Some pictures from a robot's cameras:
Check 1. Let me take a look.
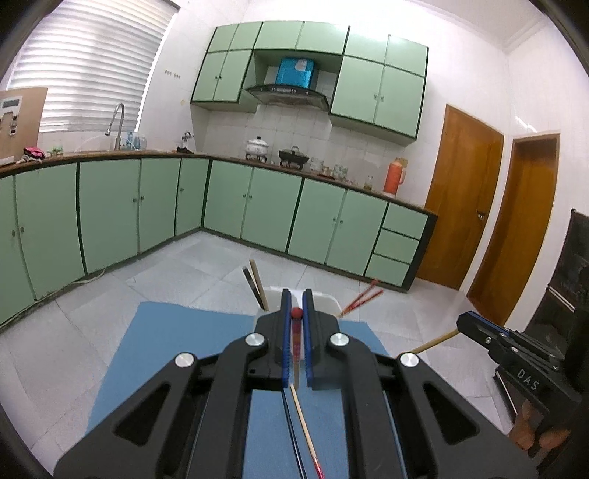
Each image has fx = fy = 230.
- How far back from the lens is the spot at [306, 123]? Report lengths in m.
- 2.23 meters.
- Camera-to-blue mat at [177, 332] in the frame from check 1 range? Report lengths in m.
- 0.39 meters.
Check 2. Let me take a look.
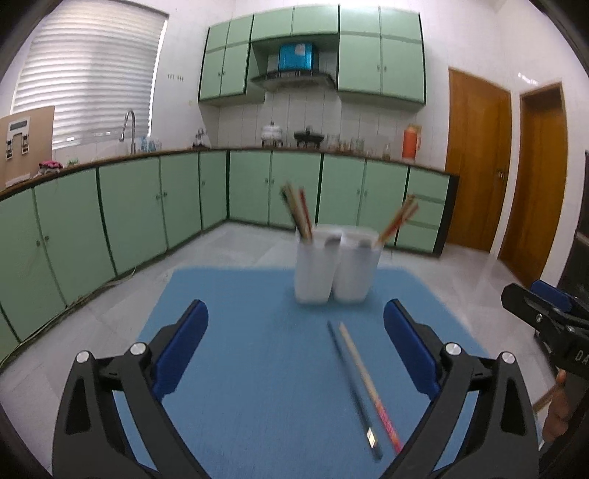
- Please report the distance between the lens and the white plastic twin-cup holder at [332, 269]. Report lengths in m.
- 0.38 meters.
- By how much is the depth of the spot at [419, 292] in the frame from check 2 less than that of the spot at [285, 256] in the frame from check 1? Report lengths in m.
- 1.66 meters.
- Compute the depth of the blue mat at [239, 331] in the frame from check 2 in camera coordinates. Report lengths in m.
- 0.33 meters.
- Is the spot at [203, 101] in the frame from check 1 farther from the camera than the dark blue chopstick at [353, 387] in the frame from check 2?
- Yes.
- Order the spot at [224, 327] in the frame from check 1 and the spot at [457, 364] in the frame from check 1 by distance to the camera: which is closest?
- The spot at [224, 327] in the frame from check 1.
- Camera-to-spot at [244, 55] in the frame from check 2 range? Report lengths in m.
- 1.72 meters.
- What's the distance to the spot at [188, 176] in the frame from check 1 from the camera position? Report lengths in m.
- 1.78 meters.
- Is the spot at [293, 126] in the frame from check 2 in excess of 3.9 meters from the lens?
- No.
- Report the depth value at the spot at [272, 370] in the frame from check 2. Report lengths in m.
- 0.27 meters.
